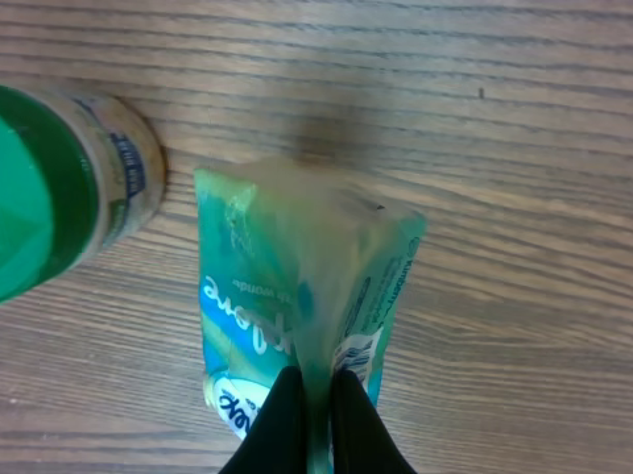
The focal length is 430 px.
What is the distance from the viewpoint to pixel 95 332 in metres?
0.227

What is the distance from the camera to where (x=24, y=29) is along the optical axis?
0.611ft

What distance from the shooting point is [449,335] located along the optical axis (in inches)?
8.56

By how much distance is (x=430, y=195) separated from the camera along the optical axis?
198 mm

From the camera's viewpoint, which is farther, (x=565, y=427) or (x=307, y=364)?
(x=565, y=427)

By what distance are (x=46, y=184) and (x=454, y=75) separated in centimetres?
15.8

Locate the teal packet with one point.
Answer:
(296, 290)

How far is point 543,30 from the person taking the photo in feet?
0.577

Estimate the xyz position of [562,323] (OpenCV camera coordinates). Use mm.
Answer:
(125, 44, 213)

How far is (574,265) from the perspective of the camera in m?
0.204

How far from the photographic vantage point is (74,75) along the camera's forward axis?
190mm

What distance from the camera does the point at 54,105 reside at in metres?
0.138

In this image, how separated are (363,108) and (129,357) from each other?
175mm

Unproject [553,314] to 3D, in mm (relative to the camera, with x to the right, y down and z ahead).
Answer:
(120, 39, 211)

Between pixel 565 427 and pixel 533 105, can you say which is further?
pixel 565 427

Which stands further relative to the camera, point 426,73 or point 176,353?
point 176,353

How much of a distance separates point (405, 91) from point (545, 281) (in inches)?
4.53

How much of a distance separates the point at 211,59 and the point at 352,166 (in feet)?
0.253
